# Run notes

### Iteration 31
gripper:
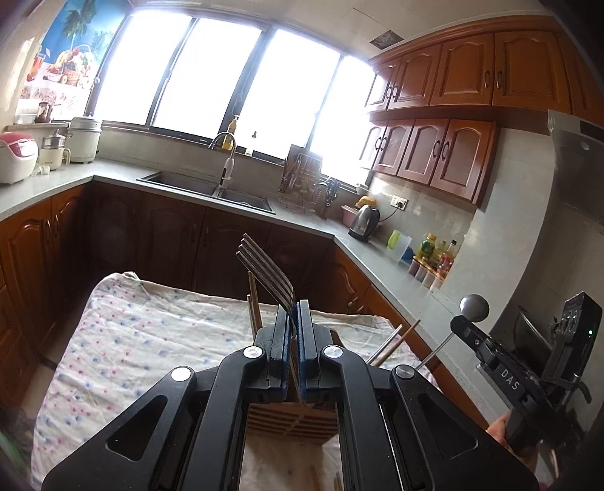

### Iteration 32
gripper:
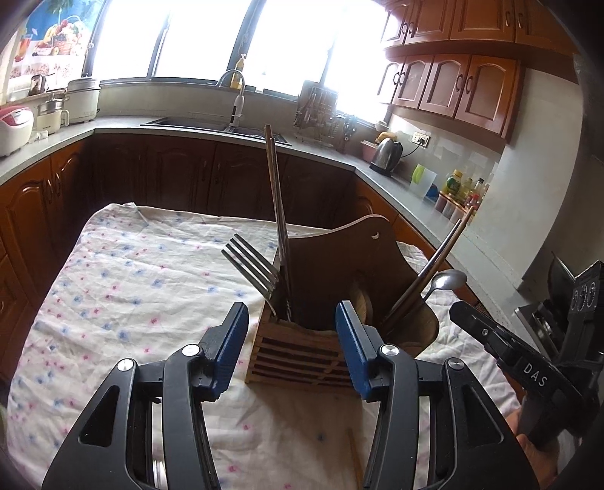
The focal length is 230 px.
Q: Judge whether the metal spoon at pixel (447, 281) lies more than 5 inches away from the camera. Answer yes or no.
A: Yes
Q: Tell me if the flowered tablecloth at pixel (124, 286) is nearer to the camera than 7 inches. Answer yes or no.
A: No
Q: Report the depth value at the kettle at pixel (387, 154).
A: 47.1 inches
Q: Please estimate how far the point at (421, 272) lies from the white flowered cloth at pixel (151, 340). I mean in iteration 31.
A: 45.9 inches
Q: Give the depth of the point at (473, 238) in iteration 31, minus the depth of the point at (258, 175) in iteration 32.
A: -13.3 inches
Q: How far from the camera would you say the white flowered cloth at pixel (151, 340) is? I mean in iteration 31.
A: 13.3 inches
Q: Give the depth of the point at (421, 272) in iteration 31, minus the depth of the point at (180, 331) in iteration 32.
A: 32.3 inches
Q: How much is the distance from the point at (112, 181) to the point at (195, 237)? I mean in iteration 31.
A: 22.5 inches
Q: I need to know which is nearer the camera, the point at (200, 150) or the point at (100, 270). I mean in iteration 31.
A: The point at (100, 270)
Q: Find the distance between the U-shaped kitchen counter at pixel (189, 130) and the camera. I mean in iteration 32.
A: 36.6 inches
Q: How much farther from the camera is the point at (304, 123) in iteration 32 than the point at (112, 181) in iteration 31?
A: 16.0 inches
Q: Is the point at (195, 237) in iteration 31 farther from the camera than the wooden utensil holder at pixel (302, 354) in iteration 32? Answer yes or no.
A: Yes
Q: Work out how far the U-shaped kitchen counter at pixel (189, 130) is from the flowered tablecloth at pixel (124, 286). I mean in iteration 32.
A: 37.2 inches
